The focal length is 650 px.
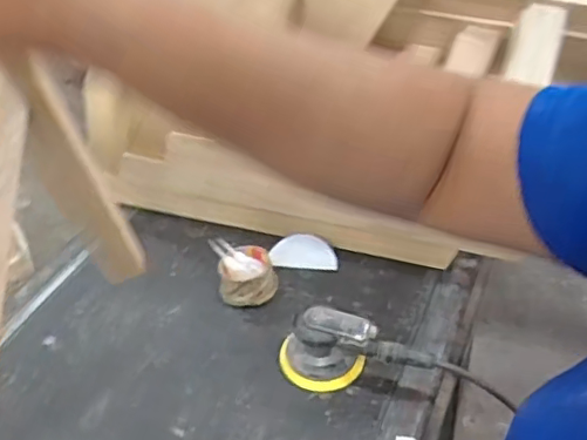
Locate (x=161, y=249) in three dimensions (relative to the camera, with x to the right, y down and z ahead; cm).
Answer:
(-22.9, 5.1, 112.4)

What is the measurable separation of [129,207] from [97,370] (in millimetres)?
377

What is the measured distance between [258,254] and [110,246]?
1.047ft

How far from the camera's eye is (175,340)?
99.5 cm

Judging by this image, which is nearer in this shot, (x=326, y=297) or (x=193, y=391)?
(x=193, y=391)

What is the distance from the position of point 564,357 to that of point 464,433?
13.72 inches

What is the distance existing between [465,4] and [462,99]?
3.049 feet

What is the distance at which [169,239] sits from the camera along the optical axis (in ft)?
3.789

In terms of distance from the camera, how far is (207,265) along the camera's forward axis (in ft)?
3.590

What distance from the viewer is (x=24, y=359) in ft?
3.286

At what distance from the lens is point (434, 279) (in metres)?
1.026

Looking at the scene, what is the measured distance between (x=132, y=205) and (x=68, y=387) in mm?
418

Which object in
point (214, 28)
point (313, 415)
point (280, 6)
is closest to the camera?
point (214, 28)

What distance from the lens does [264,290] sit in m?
1.016

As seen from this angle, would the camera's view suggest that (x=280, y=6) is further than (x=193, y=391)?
Yes

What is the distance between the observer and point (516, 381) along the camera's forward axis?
5.775ft

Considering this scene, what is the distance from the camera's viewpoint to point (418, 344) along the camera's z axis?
0.989m

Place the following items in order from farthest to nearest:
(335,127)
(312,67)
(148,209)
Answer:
(148,209)
(335,127)
(312,67)

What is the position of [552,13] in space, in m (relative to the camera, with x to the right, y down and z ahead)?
(0.439, -0.350, 1.116)

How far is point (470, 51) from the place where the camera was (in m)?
1.258

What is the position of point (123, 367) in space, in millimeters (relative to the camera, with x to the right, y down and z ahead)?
(-253, 220, 973)

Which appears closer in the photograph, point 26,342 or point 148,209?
point 26,342

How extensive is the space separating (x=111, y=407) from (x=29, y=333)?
211 millimetres
